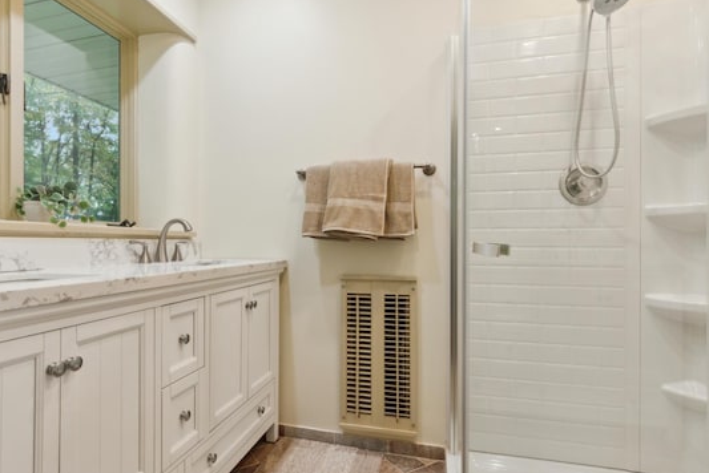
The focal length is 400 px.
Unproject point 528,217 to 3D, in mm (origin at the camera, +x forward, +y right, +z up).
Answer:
(1537, 648, 72)

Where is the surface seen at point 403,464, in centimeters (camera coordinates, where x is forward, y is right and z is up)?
(176, 21, -99)

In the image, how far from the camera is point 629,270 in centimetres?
145

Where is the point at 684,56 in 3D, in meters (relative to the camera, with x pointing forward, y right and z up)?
(1.28, 1.00, 0.55)

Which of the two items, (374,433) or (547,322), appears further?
(374,433)

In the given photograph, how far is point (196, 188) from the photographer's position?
82.1 inches

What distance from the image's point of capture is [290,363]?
78.2 inches

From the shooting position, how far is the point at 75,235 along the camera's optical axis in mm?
1483

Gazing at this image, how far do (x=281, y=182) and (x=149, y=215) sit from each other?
2.26 feet

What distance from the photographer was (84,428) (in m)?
0.88

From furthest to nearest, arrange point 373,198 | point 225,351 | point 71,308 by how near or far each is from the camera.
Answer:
point 373,198
point 225,351
point 71,308

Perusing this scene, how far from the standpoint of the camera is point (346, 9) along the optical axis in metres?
1.94

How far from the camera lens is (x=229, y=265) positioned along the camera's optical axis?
1.51m

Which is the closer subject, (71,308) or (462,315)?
(71,308)

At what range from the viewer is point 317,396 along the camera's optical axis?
195 centimetres

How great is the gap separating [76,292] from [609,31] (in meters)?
1.78

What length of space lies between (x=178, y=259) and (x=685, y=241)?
1.96 m

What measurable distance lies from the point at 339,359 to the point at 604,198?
1280 millimetres

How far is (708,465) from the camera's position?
1.22 m

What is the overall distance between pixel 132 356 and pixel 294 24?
1.71m

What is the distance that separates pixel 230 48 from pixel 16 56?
0.95 m

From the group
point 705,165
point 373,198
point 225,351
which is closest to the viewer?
point 705,165

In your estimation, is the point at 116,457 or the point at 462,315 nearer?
the point at 116,457
